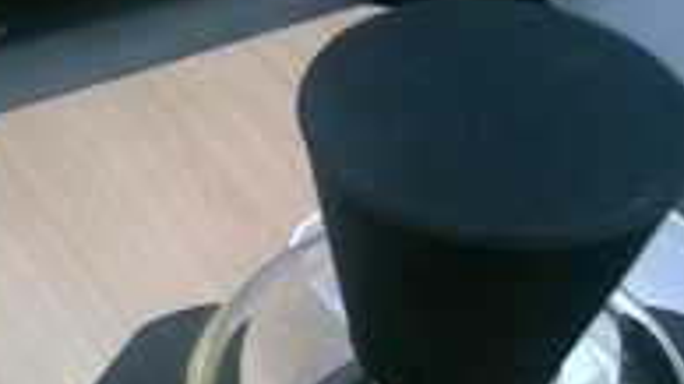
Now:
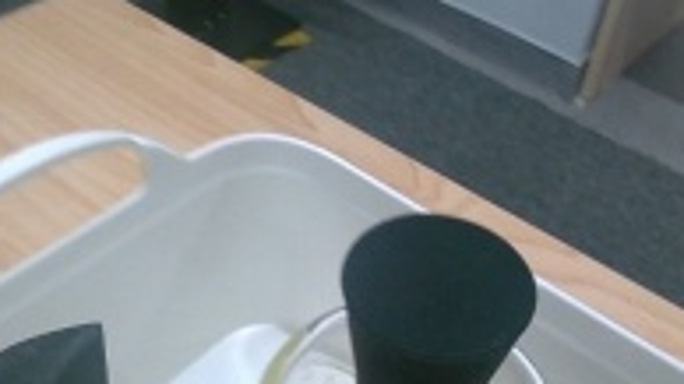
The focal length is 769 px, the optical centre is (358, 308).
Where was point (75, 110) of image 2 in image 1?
hidden
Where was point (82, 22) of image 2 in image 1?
hidden
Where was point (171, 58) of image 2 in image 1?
hidden
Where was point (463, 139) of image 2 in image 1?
hidden
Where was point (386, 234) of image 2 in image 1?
moved
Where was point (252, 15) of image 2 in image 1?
hidden
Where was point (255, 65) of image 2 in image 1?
hidden
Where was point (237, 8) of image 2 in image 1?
hidden
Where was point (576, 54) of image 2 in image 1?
out of view
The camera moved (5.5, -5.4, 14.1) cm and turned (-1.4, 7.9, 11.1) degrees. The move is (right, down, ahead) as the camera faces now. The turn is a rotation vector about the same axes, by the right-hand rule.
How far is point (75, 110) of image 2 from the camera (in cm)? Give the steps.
In image 1: hidden, so can't triangulate
Estimated depth ≈ 41.7 cm
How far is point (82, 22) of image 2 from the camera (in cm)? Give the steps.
In image 1: hidden, so can't triangulate
Estimated depth ≈ 47.4 cm
